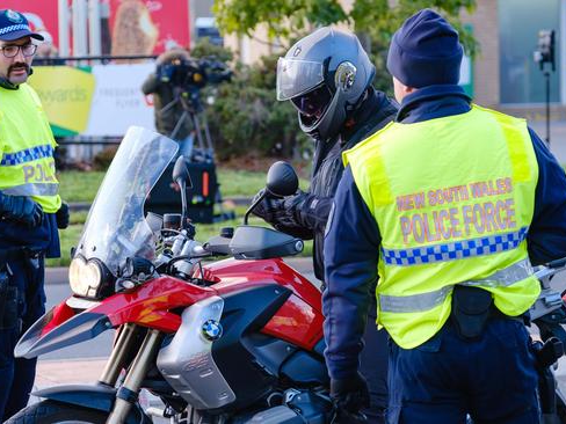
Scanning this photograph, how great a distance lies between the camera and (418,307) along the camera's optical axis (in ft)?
24.5

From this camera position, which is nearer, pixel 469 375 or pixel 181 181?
pixel 469 375

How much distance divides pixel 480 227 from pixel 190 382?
4.85 feet

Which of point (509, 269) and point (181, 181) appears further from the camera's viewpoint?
point (181, 181)

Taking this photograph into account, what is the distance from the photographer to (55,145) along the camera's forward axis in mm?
11321

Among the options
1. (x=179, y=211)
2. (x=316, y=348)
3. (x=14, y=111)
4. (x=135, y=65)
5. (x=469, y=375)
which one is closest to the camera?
(x=469, y=375)

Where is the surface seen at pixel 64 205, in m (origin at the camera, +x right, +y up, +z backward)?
(-0.98, 0.03, -11.48)

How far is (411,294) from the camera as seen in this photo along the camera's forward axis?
7501 mm

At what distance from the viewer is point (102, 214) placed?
8.87 meters

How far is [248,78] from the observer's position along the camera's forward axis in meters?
39.5

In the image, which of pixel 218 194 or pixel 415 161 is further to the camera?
pixel 218 194

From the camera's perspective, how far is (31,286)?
10.8 metres

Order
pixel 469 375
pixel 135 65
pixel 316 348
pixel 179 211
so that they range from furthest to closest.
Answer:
pixel 135 65, pixel 179 211, pixel 316 348, pixel 469 375

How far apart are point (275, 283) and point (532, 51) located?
5321cm

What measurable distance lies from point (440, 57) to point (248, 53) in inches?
1803

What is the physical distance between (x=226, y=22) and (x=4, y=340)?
20003 mm

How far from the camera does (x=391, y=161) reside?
7481 millimetres

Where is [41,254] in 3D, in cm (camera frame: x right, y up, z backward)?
(-102, -18, -1086)

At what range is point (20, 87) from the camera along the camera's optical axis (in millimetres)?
11007

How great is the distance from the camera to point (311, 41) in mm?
9460

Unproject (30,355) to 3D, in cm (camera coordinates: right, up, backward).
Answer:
(-82, -47, -838)

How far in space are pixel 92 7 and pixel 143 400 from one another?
3051cm

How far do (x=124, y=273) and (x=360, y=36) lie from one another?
2511cm
